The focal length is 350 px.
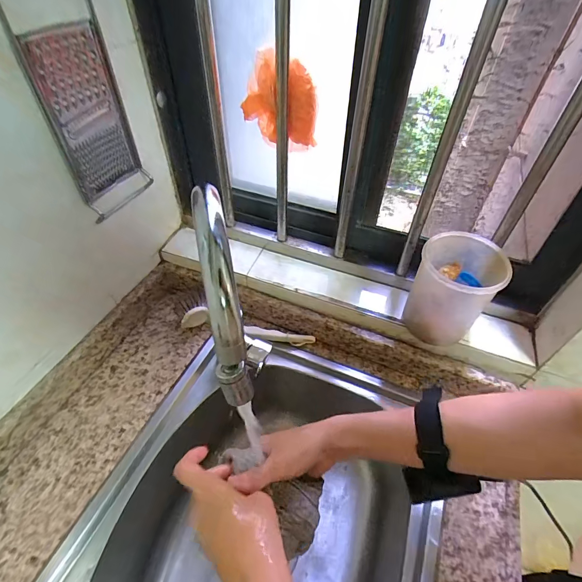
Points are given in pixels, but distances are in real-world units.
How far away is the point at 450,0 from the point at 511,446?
432 millimetres

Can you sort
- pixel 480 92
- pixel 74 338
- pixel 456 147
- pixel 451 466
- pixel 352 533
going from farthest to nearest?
pixel 352 533
pixel 74 338
pixel 456 147
pixel 480 92
pixel 451 466

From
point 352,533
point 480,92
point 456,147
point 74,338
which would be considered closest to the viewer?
point 480,92

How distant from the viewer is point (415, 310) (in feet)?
1.55

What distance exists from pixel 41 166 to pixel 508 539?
0.68m

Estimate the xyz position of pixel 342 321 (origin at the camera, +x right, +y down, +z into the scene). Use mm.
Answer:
(81, 47, 542)

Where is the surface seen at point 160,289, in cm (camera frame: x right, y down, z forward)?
(-23.1, -0.3, 61.3)

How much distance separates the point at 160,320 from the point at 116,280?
0.10 metres

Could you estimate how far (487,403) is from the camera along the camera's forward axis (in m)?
0.31

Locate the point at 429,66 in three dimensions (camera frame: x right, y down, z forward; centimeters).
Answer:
(20.4, -33.1, 51.3)

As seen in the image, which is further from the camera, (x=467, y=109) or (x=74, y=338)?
(x=74, y=338)

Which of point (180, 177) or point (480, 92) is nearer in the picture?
point (480, 92)

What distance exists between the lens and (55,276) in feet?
1.47

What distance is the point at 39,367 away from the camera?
1.484ft

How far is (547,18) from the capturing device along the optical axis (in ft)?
1.10

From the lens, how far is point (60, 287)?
1.497 ft

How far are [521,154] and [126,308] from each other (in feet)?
1.92

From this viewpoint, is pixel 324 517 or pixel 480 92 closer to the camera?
pixel 480 92

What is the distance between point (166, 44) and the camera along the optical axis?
1.488 feet

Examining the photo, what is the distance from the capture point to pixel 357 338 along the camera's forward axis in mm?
525

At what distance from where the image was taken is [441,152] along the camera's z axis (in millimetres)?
432

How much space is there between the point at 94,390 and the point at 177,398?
12.9 centimetres
